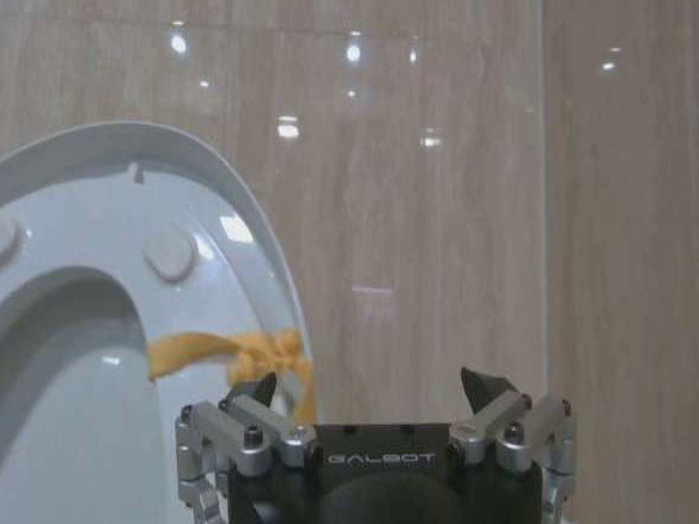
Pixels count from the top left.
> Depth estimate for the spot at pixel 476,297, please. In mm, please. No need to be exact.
approximately 626 millimetres
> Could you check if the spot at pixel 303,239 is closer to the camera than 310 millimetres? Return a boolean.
false
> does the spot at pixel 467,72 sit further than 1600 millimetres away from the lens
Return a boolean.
false
